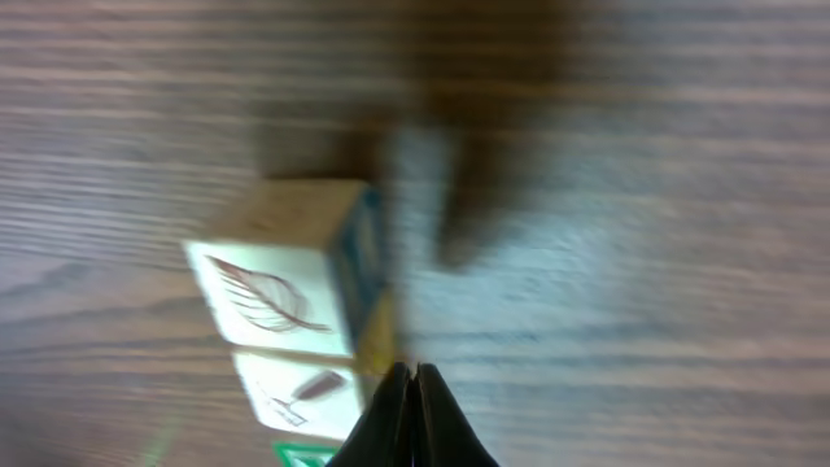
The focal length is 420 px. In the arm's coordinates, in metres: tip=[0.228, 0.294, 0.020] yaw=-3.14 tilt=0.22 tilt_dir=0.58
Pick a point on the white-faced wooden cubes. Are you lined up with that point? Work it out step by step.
White-faced wooden cubes: at (276, 288)
Where the gripper would land: (429, 305)
Error right in the picture ≈ -0.027 m
Error up in the picture ≈ 0.025 m
Picture right, in the arm's axes = (cos(yaw), sin(yaw)) = (cos(-3.14), sin(-3.14)) = (-1.000, -0.002)
Picture up, in the arm's axes = (-sin(yaw), cos(yaw)) = (0.002, -1.000)
Move = error right · picture right + error up · picture up = -0.027 · (-1.000, -0.002) + 0.025 · (0.002, -1.000) = (0.027, -0.025) m
Target = tip + move = (0.228, 0.294) + (0.027, -0.025) = (0.255, 0.269) m
Distance to move = √(0.027² + (-0.025)²) = 0.037 m
Lined up (within 0.02 m)? 0.037 ≥ 0.02, so no
